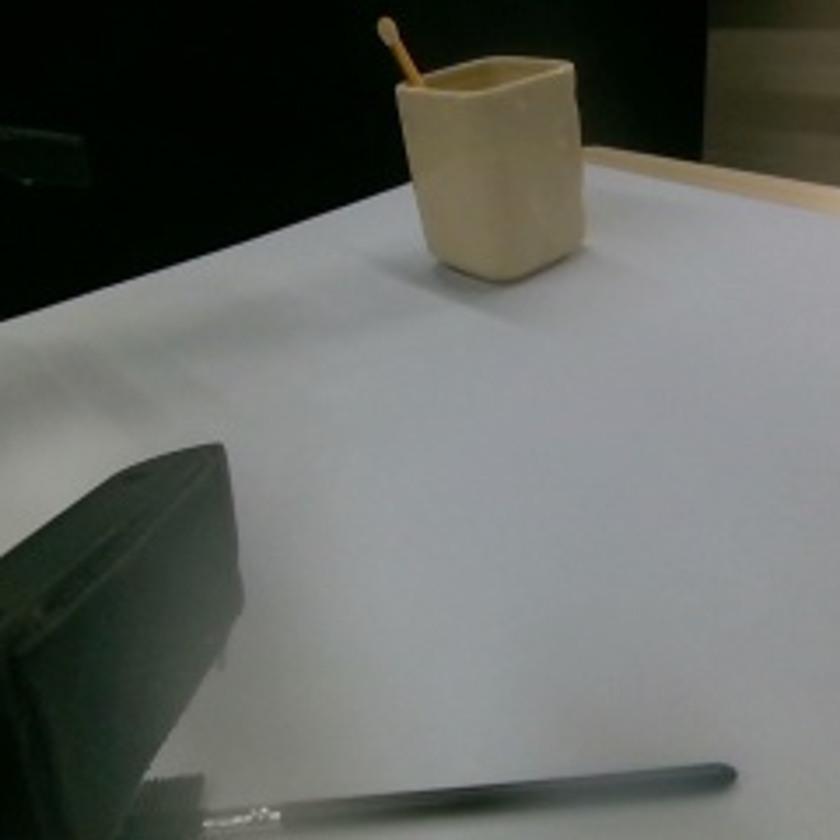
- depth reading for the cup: 395mm
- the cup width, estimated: 98mm
